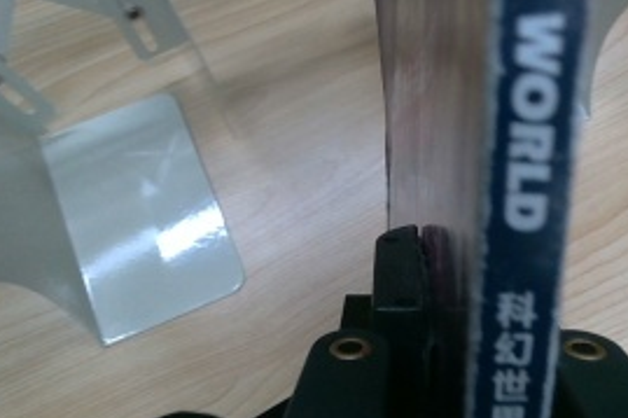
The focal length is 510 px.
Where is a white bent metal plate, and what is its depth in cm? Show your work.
Location: (155, 251)
Endpoints: (74, 241), (209, 189)
Size in pixels = √((209 − 74)² + (241 − 189)²) = 145 px
Actual size ≈ 8.1 cm
Depth = focal length × actual size ÷ size in pixels = 510 × 8.1 ÷ 145 = 28.5 cm
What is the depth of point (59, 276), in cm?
26.6
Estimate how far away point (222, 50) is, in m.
0.33
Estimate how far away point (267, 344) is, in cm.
28.3
